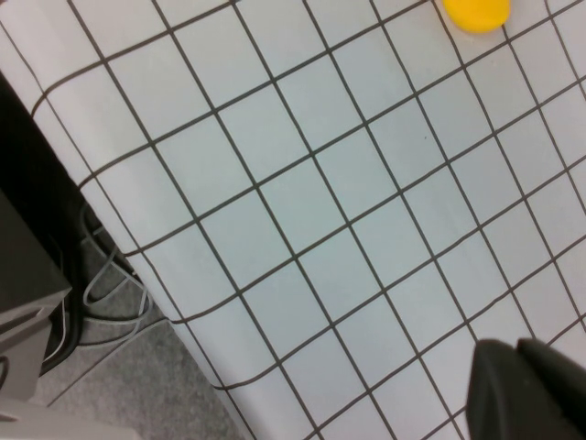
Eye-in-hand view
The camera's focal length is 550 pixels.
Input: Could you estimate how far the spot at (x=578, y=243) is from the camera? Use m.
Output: Approximately 0.396 m
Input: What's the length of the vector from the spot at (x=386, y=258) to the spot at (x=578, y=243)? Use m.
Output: Approximately 0.151 m
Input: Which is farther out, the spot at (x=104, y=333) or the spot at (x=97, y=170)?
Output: The spot at (x=104, y=333)
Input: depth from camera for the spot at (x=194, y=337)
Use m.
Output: Approximately 0.317 m
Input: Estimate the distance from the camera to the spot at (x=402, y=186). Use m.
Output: Approximately 0.351 m
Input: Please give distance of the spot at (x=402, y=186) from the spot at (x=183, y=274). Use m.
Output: Approximately 0.147 m
